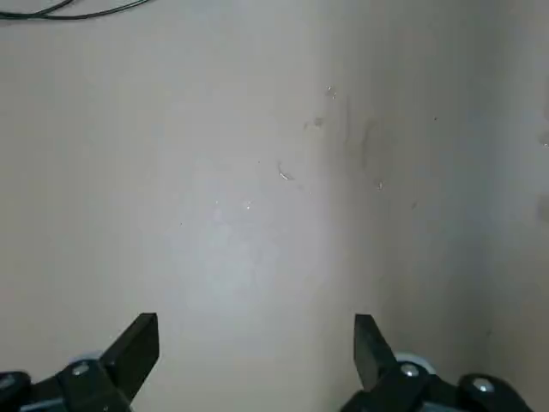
Operator: Is pixel (394, 40) less than 80 cm out from the lens? True or false?
Robot: True
Operator: Depth of pixel (128, 62) from the viewer in cm? Digits only.
Robot: 56.8
Operator: How far into the scene is pixel (25, 30), counting from the camera in cm? Digits only.
Robot: 57.0
Operator: Find the distance between pixel (435, 278) and the camera. In cm, please. Digits only.
Robot: 58.7
Operator: What's the depth to pixel (239, 255) in cm? Digits only.
Robot: 60.6
Operator: More than 26 cm between the camera and pixel (280, 269)? True or false?
Robot: True
